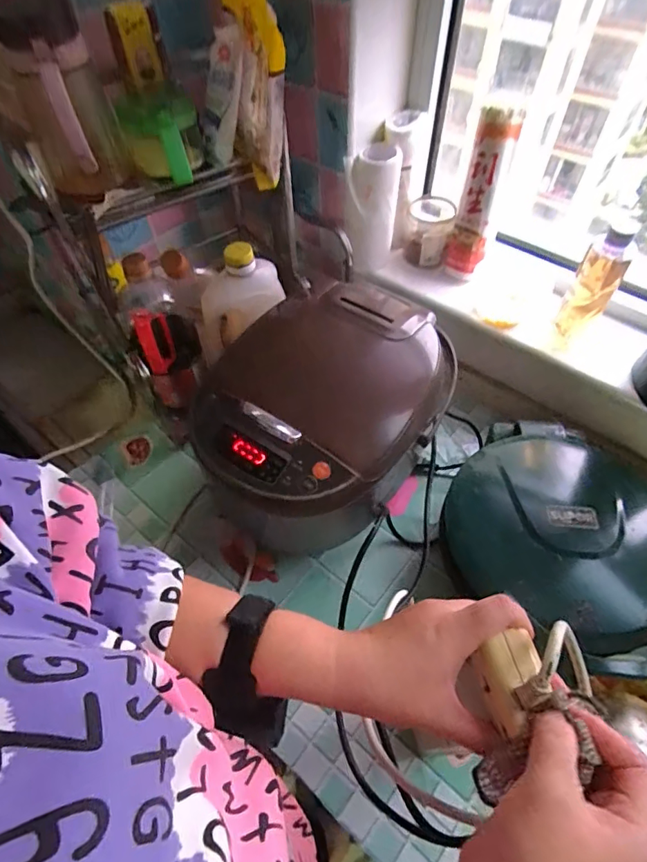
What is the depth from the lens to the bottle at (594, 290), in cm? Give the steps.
Edge pixels: (628, 219), (563, 345)
True size across the line of sight ≈ 19.6 cm
Size in pixels = √((628 - 563)² + (345 - 219)²) = 142 px
Focal length ≈ 470 px
Depth = focal length · true size / size in pixels = 470 · 19.6 / 142 = 64.9 cm
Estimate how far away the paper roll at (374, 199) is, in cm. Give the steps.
Edge pixels: (373, 142), (373, 271)
True size across the line of sight ≈ 21.6 cm
Size in pixels = 271 - 142 = 129 px
Depth = focal length · true size / size in pixels = 470 · 21.6 / 129 = 78.7 cm
